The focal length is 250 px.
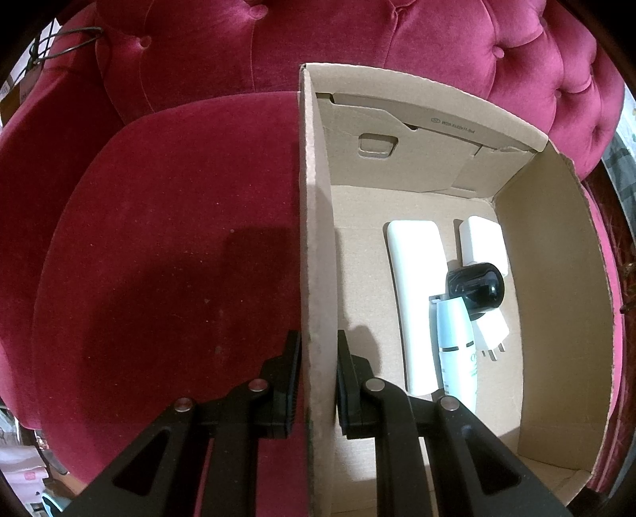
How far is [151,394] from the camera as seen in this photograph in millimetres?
146

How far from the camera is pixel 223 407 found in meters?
0.063

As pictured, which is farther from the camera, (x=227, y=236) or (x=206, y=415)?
(x=227, y=236)

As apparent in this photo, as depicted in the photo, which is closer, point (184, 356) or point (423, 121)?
point (423, 121)

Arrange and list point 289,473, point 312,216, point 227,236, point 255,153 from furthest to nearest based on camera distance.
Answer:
point 255,153 → point 227,236 → point 289,473 → point 312,216

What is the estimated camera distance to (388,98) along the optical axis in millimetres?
120

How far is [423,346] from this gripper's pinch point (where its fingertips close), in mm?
81

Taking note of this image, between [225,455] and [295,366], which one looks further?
[295,366]

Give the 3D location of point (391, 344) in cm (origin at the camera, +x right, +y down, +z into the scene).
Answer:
(5.6, 5.1, 16.7)

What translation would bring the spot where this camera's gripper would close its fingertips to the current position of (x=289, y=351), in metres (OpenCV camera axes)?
(-0.009, -0.004, -0.036)

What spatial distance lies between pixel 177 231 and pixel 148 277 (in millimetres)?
50

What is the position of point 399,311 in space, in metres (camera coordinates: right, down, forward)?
(0.063, 0.028, 0.171)

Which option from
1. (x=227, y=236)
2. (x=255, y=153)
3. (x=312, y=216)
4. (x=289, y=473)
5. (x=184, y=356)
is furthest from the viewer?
(x=255, y=153)

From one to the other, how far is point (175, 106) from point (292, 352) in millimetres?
415

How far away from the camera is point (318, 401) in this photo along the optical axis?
0.057 meters

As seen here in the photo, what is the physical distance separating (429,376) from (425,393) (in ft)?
0.043

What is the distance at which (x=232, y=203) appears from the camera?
20.4 centimetres

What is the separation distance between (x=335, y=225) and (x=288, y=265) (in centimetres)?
5.0

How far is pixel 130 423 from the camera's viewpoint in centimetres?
13.4

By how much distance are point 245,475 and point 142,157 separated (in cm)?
34.2

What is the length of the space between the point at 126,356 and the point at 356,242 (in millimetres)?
218

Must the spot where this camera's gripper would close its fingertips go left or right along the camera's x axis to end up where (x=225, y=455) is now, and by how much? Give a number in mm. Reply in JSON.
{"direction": "left", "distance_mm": 22}

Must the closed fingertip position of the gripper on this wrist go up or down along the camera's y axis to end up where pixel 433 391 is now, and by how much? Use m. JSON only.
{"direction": "down", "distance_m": 0.052}

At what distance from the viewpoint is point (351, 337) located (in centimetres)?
16.8

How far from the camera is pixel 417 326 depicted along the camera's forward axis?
15.7 cm

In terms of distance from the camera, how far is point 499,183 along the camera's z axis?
7.38 inches

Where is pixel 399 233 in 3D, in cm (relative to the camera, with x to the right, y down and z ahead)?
(6.5, -3.1, 17.8)
